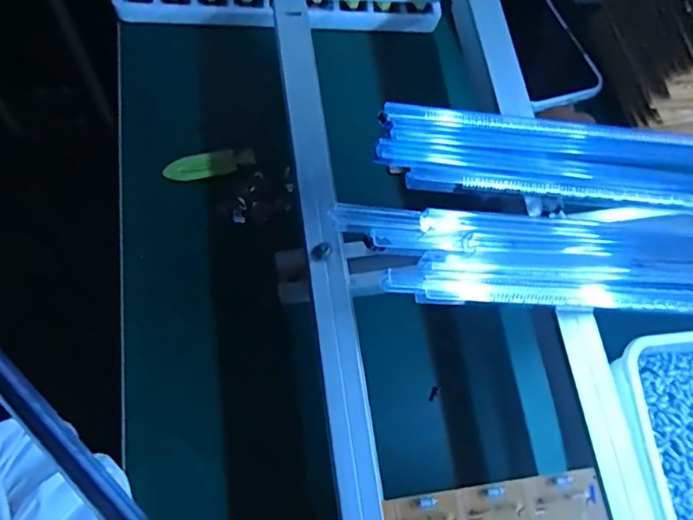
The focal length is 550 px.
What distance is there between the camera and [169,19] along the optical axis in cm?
43.3

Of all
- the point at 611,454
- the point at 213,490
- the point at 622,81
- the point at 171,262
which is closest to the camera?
the point at 611,454

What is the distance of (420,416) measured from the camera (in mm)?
368

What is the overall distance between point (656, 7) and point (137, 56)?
0.396 m

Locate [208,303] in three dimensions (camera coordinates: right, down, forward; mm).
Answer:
(-94, 29, 373)

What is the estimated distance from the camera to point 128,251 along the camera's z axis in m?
0.373

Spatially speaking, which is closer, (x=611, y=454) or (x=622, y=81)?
(x=611, y=454)

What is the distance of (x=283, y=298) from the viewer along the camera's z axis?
370 millimetres

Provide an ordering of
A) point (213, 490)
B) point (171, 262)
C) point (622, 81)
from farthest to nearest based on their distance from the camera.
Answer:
point (622, 81) → point (171, 262) → point (213, 490)

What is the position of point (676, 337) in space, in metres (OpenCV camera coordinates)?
(0.216, 0.051, 0.359)

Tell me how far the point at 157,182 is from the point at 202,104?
0.236 ft

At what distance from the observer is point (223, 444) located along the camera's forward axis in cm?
34.4

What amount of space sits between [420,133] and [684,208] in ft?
0.617

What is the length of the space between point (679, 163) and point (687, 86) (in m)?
0.064

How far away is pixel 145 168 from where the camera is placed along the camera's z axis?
0.395 metres

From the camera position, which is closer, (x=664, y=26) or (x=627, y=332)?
(x=627, y=332)

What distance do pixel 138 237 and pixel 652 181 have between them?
0.346 meters

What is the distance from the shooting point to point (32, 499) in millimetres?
279

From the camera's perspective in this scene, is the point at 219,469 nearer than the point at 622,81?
Yes

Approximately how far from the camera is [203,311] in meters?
0.371

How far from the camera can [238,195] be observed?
0.399 m

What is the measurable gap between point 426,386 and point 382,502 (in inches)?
3.88

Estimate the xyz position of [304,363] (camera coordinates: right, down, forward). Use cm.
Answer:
(-2.8, 6.7, 35.7)
